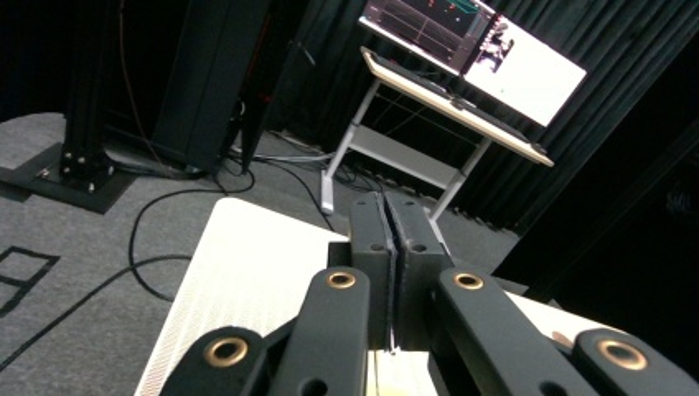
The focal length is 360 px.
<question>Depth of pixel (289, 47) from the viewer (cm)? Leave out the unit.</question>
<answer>134.1</answer>
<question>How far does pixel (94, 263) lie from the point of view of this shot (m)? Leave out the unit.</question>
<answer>1.034</answer>
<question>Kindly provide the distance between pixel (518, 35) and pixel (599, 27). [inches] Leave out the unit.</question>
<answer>28.9</answer>
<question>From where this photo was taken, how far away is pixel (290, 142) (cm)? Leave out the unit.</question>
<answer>237.4</answer>
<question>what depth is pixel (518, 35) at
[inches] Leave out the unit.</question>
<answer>71.8</answer>
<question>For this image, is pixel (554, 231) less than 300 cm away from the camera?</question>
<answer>yes</answer>
